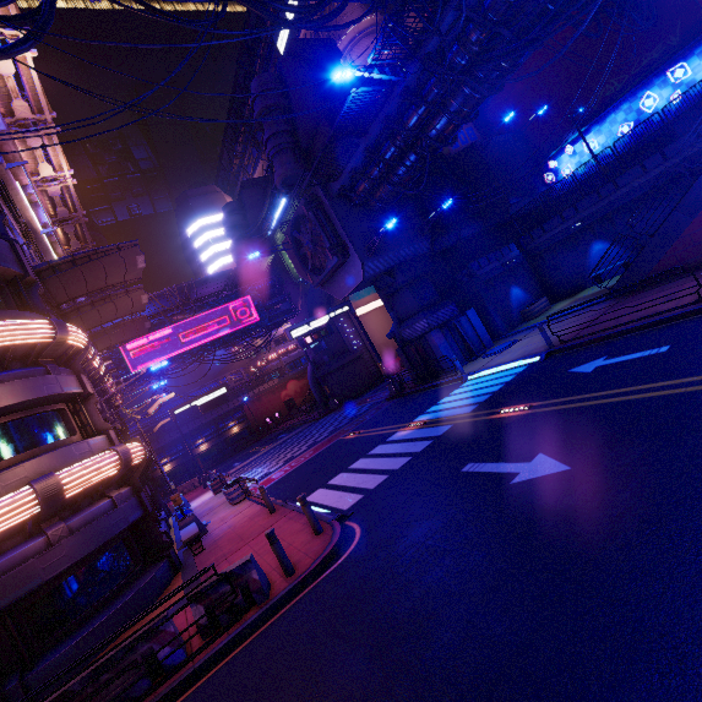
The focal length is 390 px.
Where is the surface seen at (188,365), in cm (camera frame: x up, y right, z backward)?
(-133, -1573, -3787)

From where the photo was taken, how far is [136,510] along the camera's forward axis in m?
13.2

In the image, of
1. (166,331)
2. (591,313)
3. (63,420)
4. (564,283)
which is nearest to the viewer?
(63,420)

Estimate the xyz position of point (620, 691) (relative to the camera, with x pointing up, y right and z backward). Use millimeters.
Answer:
(-3019, 2396, -3621)

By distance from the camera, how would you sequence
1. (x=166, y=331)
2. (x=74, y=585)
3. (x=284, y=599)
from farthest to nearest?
(x=166, y=331), (x=74, y=585), (x=284, y=599)

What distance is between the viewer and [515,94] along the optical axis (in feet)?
101

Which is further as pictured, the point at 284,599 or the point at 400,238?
the point at 400,238

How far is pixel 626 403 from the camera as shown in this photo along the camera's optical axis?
28.3 feet

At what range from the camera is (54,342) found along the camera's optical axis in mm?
12627

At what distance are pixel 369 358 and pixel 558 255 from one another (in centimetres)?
2212

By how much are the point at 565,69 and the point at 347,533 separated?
34.2 meters

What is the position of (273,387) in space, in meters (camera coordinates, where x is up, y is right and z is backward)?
(-5.62, -12.14, -61.79)

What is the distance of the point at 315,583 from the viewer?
839 centimetres

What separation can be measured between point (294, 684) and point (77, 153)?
10086 centimetres

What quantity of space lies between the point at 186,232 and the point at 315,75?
4431cm

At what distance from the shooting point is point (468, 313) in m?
24.3

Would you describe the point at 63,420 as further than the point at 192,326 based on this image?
No

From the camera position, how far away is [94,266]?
17.3m

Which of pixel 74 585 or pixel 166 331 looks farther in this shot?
pixel 166 331

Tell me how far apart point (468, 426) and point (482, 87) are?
1318 cm

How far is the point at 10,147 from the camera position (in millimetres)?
15900

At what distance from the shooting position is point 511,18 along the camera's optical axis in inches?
519

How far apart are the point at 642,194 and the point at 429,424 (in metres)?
18.5
